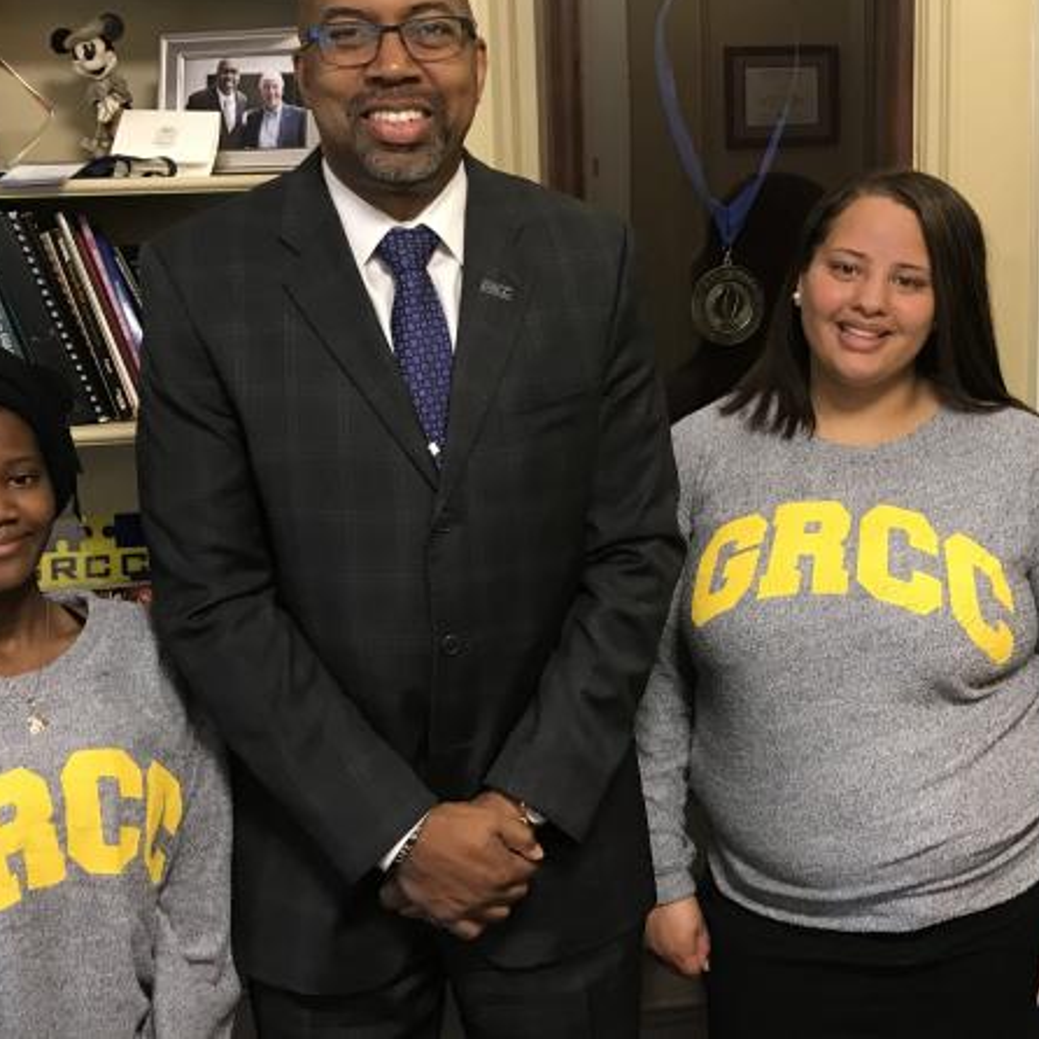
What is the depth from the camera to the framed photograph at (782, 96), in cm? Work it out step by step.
Opposite edges: (724, 96), (839, 96)
Real size parallel to the image plane ≈ 16.0 cm
Size in pixels = 839 - 724 = 115 px
Focal length ≈ 1470 px
Depth = focal length * real size / size in pixels = 1470 * 16.0 / 115 = 204.5 cm
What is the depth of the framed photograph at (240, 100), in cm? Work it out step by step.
Opposite edges: (157, 101), (303, 101)
Real size parallel to the image plane ≈ 19.8 cm
Size in pixels = 303 - 157 = 146 px
Depth = focal length * real size / size in pixels = 1470 * 19.8 / 146 = 199.4 cm
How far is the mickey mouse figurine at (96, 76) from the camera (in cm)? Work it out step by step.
Opposite edges: (62, 27), (104, 156)
Real size parallel to the image plane ≈ 18.6 cm
Size in pixels = sqrt((104 - 62)^2 + (156 - 27)^2) = 136 px
Depth = focal length * real size / size in pixels = 1470 * 18.6 / 136 = 201.0 cm
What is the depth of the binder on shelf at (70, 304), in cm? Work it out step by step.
Opposite edges: (49, 214), (121, 420)
Real size parallel to the image plane ≈ 28.8 cm
Size in pixels = sqrt((121 - 49)^2 + (420 - 214)^2) = 218 px
Depth = focal length * real size / size in pixels = 1470 * 28.8 / 218 = 194.2 cm
